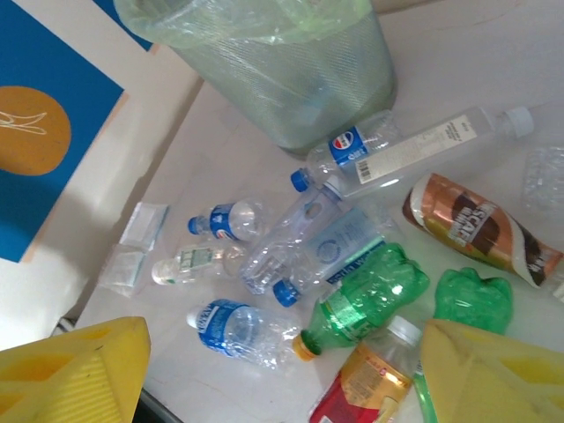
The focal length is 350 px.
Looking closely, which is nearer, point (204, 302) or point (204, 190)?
point (204, 302)

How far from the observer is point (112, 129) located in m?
0.753

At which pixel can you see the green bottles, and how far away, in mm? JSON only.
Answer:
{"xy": [374, 295], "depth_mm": 333}

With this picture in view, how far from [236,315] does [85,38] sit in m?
0.642

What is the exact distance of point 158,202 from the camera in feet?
2.368

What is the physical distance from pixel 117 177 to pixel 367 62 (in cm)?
60.3

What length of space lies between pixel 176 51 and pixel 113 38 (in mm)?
456

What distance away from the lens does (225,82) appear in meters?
0.405

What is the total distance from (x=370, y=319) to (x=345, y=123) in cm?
25.3

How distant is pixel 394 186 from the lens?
0.389 metres

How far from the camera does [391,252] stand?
345mm

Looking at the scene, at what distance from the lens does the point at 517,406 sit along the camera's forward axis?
0.190 ft

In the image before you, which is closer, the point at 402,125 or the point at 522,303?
the point at 522,303

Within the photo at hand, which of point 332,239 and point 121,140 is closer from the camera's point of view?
point 332,239

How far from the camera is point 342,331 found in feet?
1.114

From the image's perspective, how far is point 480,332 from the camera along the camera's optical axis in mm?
83

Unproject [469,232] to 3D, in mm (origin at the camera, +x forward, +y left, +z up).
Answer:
(312, -171, -19)

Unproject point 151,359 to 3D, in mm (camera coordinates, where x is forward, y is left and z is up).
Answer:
(531, 199, -228)
